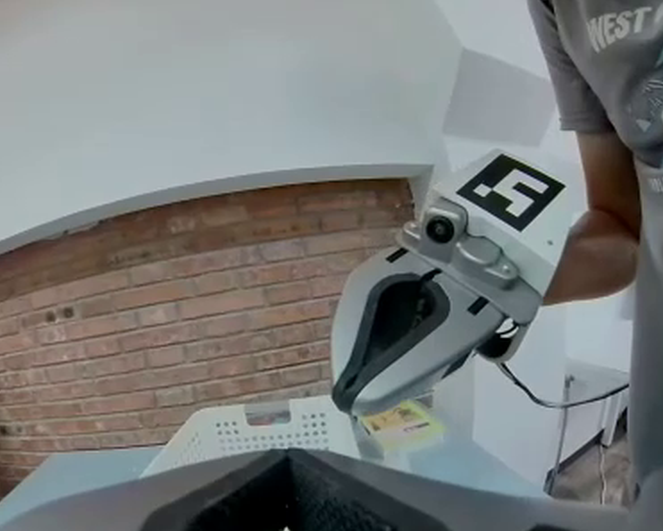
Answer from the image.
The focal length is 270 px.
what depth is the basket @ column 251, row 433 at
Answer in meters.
0.384
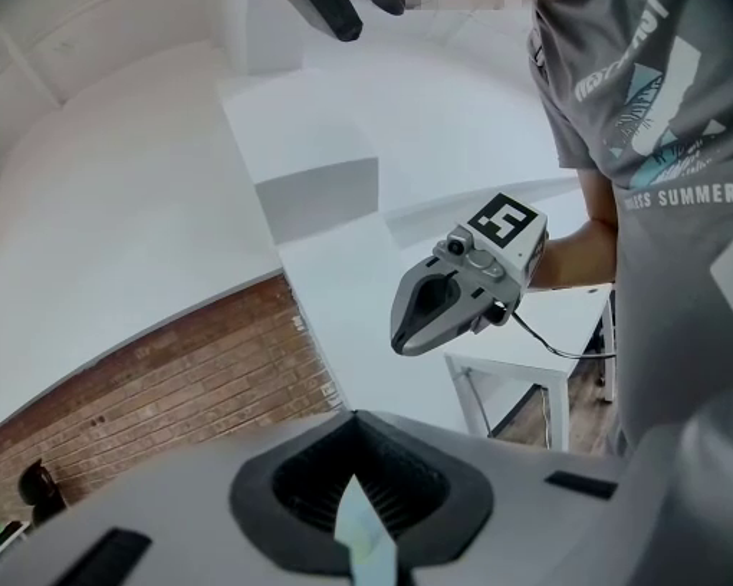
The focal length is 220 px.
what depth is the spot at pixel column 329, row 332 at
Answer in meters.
0.692
